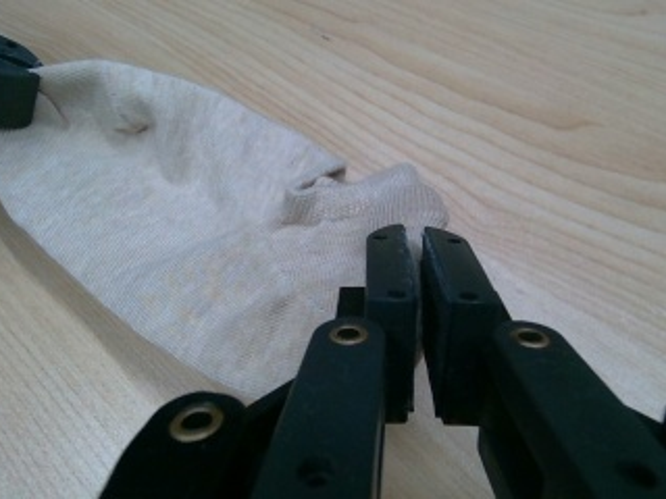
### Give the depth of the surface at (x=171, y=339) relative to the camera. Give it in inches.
The surface at (x=171, y=339) sits about 4.8 inches away.

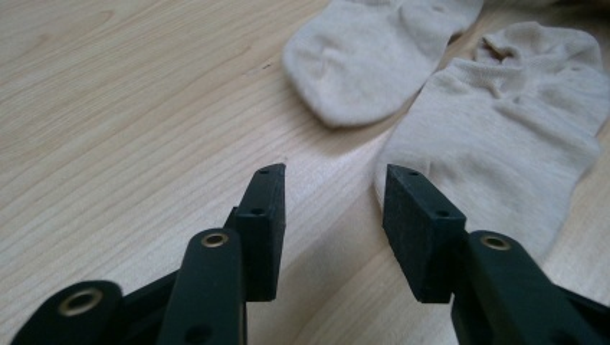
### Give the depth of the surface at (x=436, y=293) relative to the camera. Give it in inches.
The surface at (x=436, y=293) sits about 3.0 inches away.

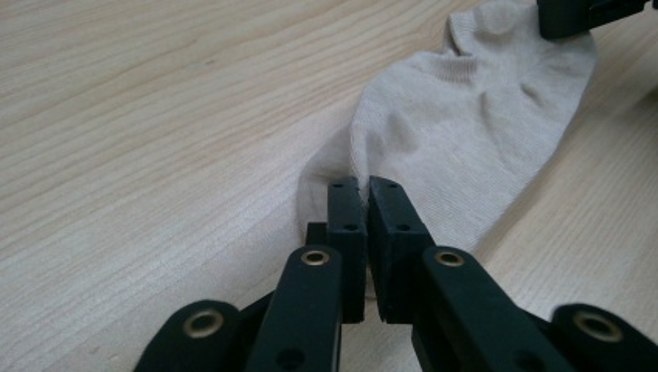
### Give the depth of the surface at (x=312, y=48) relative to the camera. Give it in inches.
The surface at (x=312, y=48) sits about 8.0 inches away.

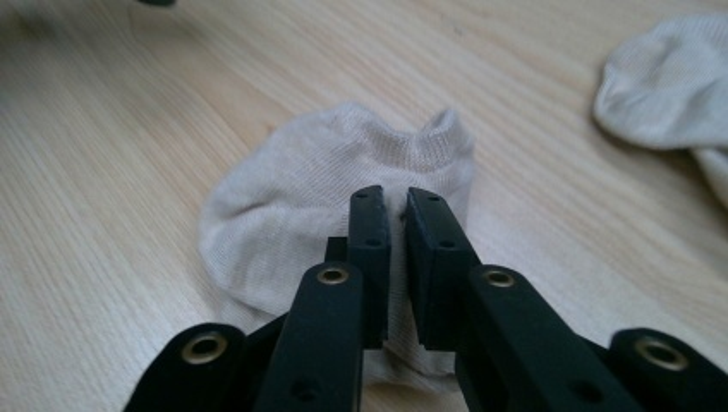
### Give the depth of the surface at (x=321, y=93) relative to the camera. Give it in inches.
The surface at (x=321, y=93) sits about 6.6 inches away.

